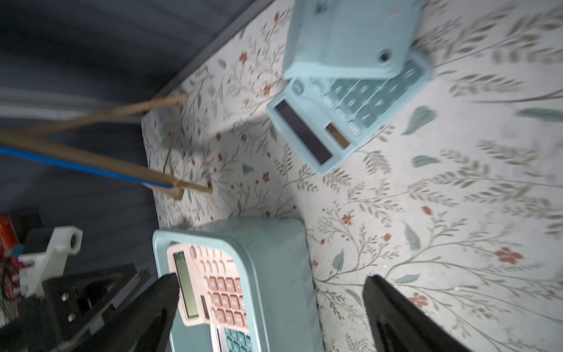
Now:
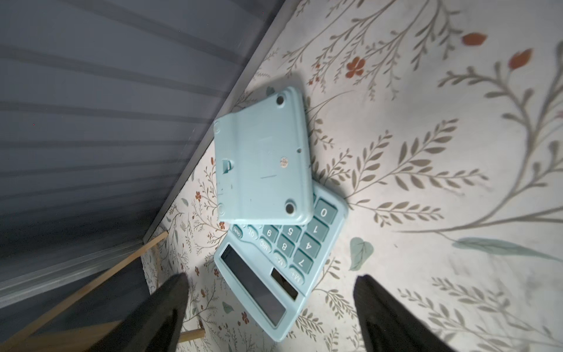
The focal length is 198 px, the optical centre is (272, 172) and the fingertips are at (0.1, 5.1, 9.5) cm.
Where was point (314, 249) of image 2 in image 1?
[383, 106]
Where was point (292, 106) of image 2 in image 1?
out of view
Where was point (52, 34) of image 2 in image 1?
out of view
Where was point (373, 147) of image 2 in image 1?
[488, 17]
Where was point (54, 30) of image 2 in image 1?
out of view
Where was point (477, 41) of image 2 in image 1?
out of view
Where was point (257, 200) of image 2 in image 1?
[347, 46]
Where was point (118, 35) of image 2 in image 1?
out of view
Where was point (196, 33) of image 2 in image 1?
out of view
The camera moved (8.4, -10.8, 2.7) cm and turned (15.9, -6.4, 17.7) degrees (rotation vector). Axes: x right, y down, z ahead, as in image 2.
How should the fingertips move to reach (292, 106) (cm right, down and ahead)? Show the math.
Match in image 1: out of view, so can't triangulate
Estimated depth ~ 18.2 cm
Right of the camera ~ 1.8 cm
Down from the camera ~ -5.6 cm
From the fingertips = (right, down, depth) - fingertips = (1.8, -5.6, 18.2) - (0.1, 5.1, 9.5) = (1.7, -10.7, 8.7) cm
If I closed now, would that point be between the fingertips? no
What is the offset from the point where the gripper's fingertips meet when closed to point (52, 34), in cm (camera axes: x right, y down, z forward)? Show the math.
Match in image 1: out of view, so can't triangulate
Estimated depth ~ 14.0 cm
Right of the camera ~ -15.7 cm
Down from the camera ~ -9.2 cm
From the fingertips = (right, down, depth) - fingertips = (-15.7, -9.2, 14.0) - (0.1, 5.1, 9.5) = (-15.8, -14.3, 4.5) cm
If I closed now, would that point be between the fingertips? no
